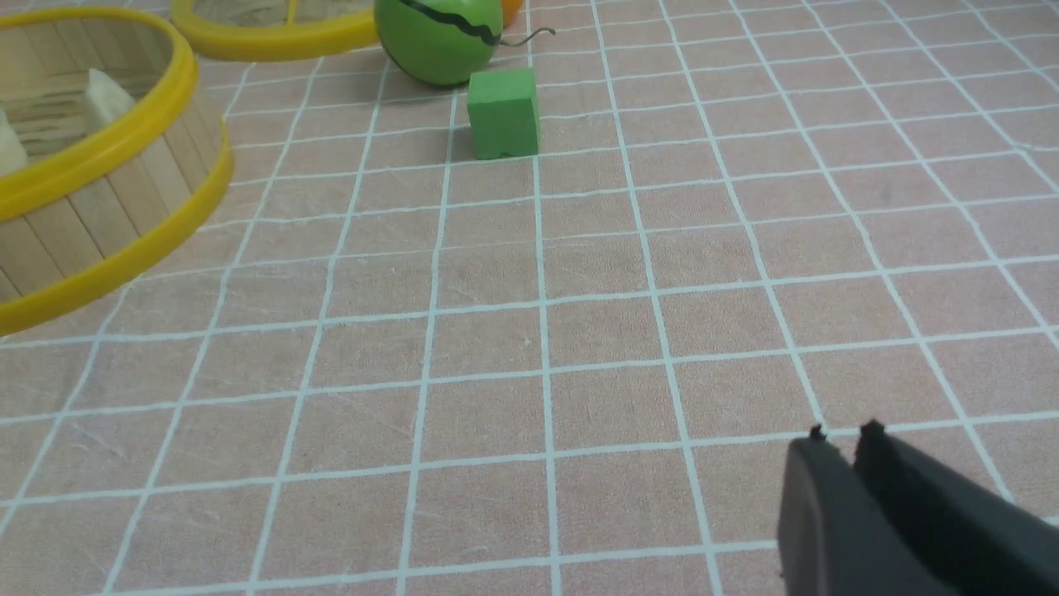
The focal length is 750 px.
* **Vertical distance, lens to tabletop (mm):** 219
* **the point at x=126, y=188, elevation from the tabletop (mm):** 39
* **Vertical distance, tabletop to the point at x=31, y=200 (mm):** 55
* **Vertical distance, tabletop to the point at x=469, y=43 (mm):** 31
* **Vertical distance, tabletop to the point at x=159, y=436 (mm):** 0
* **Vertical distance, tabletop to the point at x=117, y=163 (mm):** 52
